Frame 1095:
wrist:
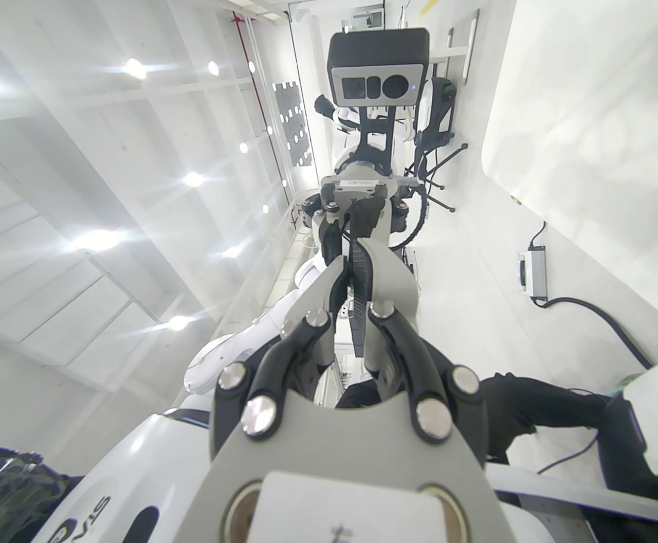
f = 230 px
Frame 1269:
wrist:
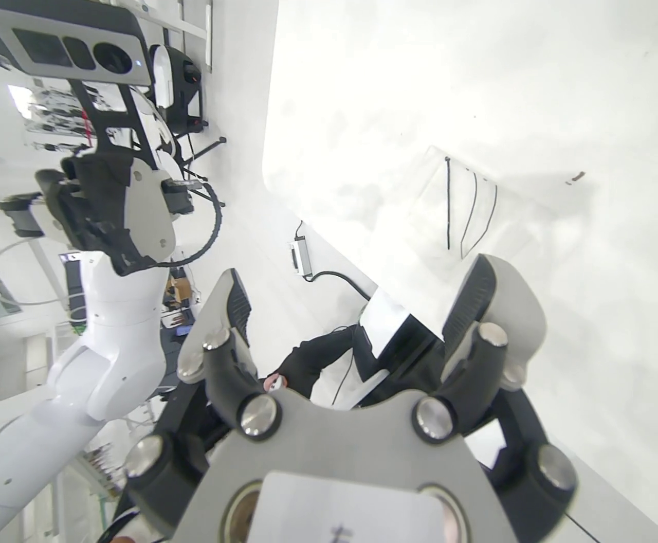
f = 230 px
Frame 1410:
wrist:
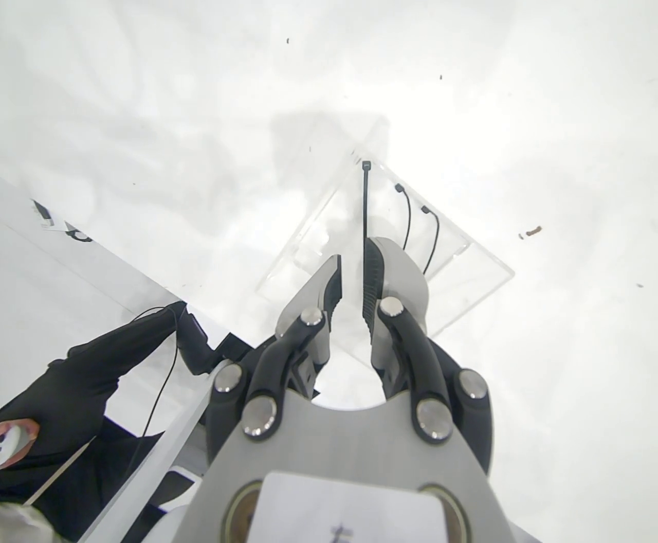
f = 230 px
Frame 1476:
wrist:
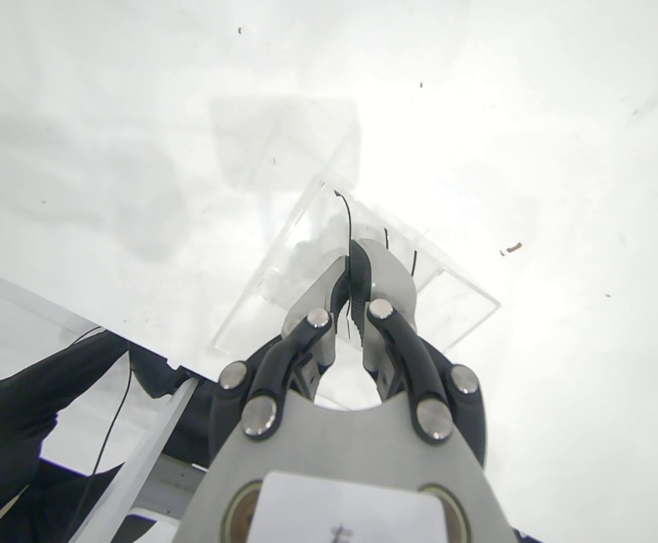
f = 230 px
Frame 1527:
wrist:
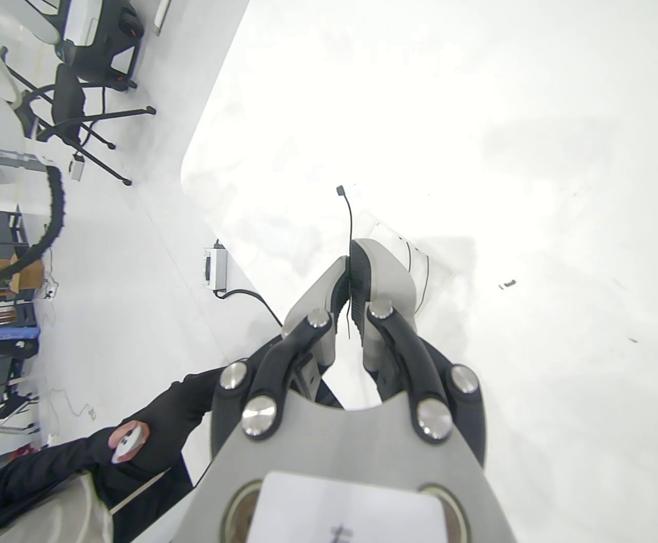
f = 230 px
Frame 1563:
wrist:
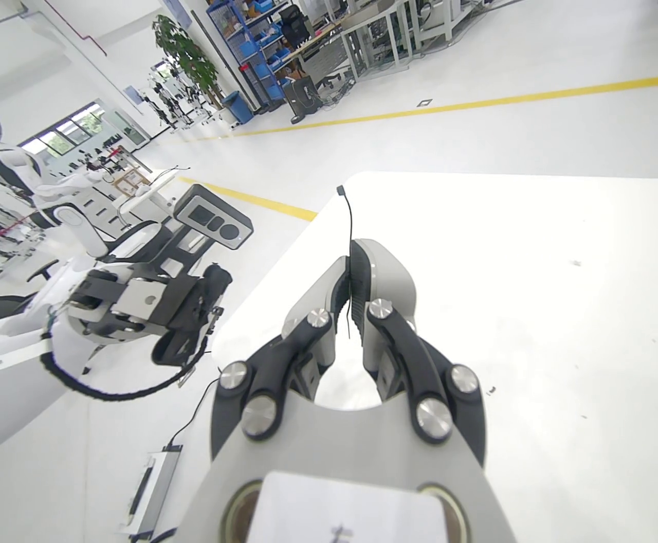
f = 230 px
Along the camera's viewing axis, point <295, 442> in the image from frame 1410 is 5 cm out.
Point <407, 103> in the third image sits 12 cm from the camera.
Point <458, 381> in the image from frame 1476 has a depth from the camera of 7 cm.
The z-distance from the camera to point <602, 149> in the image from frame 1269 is 17 cm.
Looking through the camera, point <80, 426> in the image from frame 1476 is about 118 cm away.
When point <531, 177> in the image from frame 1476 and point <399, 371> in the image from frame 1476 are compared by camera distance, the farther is point <531, 177> in the image from frame 1476.
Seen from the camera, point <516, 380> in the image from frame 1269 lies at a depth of 7 cm.
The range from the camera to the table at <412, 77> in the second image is 25 cm.
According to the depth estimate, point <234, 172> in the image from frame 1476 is 12 cm from the camera.
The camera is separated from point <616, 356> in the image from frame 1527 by 15 cm.
